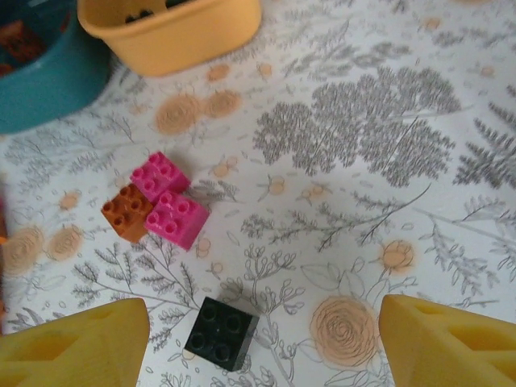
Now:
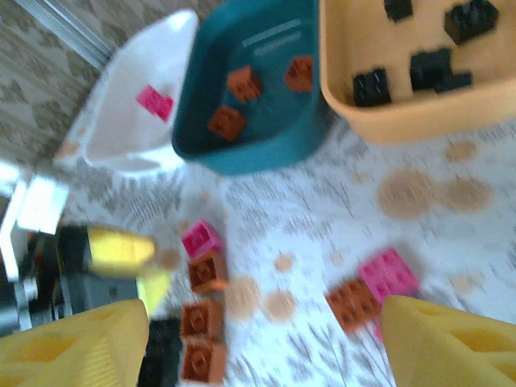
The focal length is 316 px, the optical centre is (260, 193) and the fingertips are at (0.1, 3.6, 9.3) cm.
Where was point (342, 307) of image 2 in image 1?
[115, 214]
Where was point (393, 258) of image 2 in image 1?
[158, 158]
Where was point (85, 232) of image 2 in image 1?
out of view
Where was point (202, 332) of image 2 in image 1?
out of view
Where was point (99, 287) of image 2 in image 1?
out of view
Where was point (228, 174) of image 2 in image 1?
[7, 133]
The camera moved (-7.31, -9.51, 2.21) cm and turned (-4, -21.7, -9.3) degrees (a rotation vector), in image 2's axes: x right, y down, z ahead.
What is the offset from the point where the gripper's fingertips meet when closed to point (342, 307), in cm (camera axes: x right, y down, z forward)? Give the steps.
In image 1: (115, 214)
Lens distortion: small
Without the rotation = (115, 214) rotated by (4, 21.7, 9.3) degrees = (244, 179)
Shift in y = 179 - 307 = -128 px
Pixels from centre = 179 - 193 = -14 px
Depth = (focal length · move down - pixels from centre · move ahead) / shift = (316 · (-9.51) - (-14) · 2.21) / (-128) = (-3005.16 - (-30.94)) / (-128) = -2974.22 / (-128) = 23.2 cm
Right of the camera = (x - centre x) · depth / focal length = (342 - 260) · 23.2 / 316 = 6.0 cm
Down from the camera = (y - centre y) · depth / focal length = (307 - 193) · 23.2 / 316 = 8.4 cm
From the fingertips = (right, down, depth) - fingertips = (6.0, 8.4, 23.2) - (0.1, 3.6, 9.3) = (5.9, 4.8, 13.9) cm
If I closed now, would that point be between the fingertips? no
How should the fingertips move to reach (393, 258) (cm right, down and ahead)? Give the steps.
In image 1: (158, 158)
Lens distortion: small
Without the rotation = (158, 158) rotated by (4, 21.7, 9.3) degrees = (289, 131)
Shift in y = 131 - 258 = -127 px
Pixels from centre = 131 - 193 = -62 px
Depth = (focal length · move down - pixels from centre · move ahead) / shift = (316 · (-9.51) - (-62) · 2.21) / (-127) = (-3005.16 - (-137.02)) / (-127) = -2868.14 / (-127) = 22.6 cm
Right of the camera = (x - centre x) · depth / focal length = (393 - 260) · 22.6 / 316 = 9.5 cm
Down from the camera = (y - centre y) · depth / focal length = (258 - 193) · 22.6 / 316 = 4.6 cm
From the fingertips = (right, down, depth) - fingertips = (9.5, 4.6, 22.6) - (0.1, 3.6, 9.3) = (9.4, 1.0, 13.3) cm
If I closed now, would that point be between the fingertips? no
